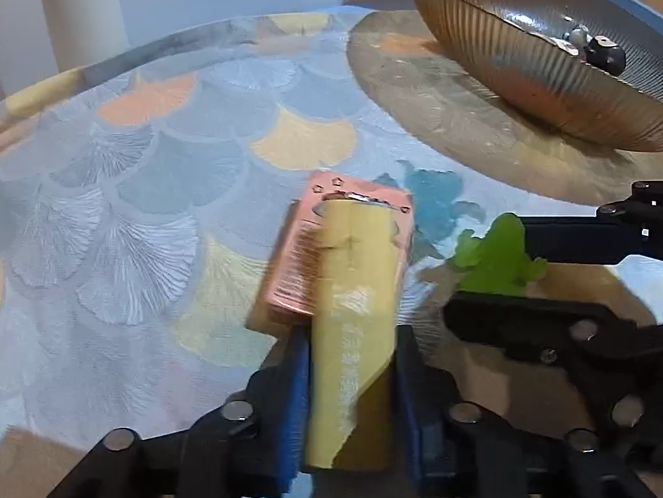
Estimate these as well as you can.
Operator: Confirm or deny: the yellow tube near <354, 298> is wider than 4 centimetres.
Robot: no
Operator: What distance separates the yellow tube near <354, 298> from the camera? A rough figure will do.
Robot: around 11 centimetres
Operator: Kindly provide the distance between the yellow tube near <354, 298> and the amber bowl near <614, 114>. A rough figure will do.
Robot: around 16 centimetres
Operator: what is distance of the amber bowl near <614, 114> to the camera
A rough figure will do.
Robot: around 15 centimetres
